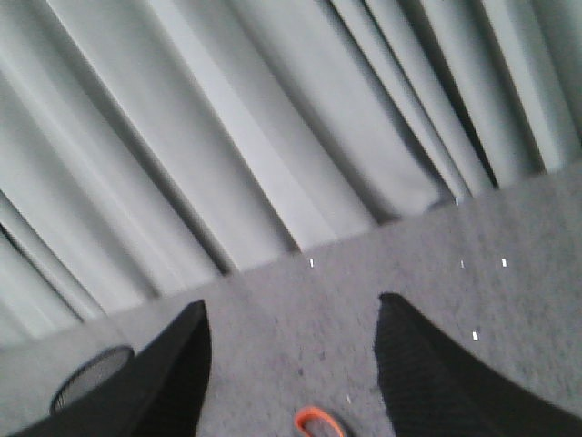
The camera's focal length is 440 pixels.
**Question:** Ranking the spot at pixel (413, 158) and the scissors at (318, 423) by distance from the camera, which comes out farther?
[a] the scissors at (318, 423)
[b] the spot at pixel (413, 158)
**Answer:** [b] the spot at pixel (413, 158)

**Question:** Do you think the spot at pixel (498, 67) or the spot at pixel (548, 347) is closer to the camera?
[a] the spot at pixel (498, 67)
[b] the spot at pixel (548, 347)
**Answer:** [b] the spot at pixel (548, 347)

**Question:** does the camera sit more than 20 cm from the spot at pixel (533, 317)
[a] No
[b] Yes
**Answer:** [b] Yes

